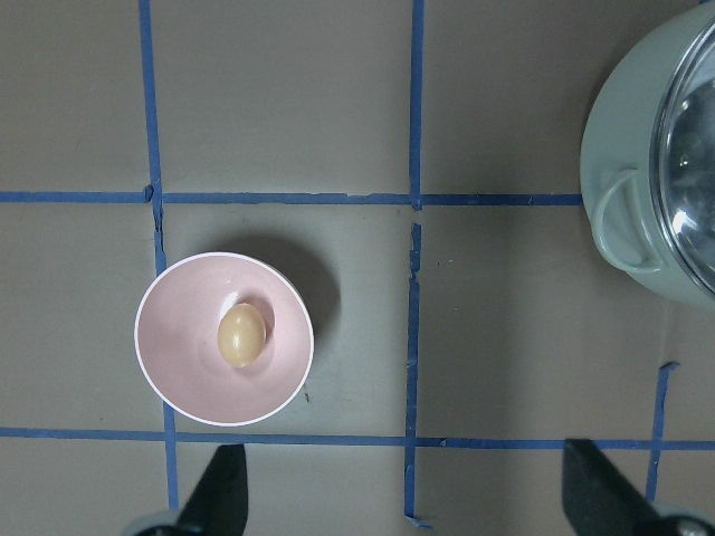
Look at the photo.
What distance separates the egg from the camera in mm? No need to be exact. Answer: 458 millimeters
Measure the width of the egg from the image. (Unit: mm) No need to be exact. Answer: 42 millimeters
